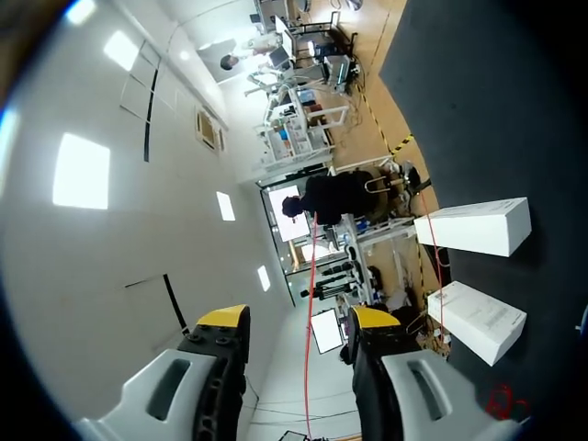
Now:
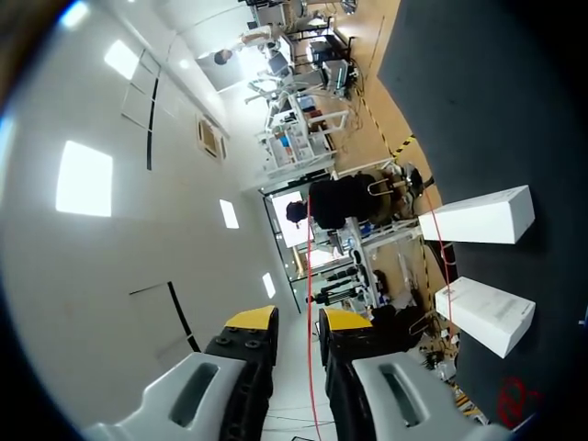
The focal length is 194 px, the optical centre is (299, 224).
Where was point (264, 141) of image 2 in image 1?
[262, 133]
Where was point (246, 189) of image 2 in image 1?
[243, 182]
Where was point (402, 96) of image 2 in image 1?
[403, 97]
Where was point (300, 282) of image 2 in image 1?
[296, 276]
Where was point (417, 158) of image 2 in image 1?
[416, 158]
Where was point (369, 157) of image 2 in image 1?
[368, 153]
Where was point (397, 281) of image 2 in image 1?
[391, 278]
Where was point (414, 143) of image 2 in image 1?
[413, 143]
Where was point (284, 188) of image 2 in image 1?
[281, 181]
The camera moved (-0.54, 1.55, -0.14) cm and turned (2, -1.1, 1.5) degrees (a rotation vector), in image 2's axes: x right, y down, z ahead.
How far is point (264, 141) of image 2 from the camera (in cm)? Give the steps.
Same point in image 1: (262, 133)
Lens distortion: too large to triangulate
Depth: about 459.5 cm
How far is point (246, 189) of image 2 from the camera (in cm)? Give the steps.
Same point in image 1: (243, 182)
Lens distortion: small
Corrected for the turn = (243, 182) rotated by (-2, 1.1, -1.5) degrees = (246, 191)
Shift in y = 191 - 189 = 2 px, too small to triangulate
Depth: about 488.0 cm
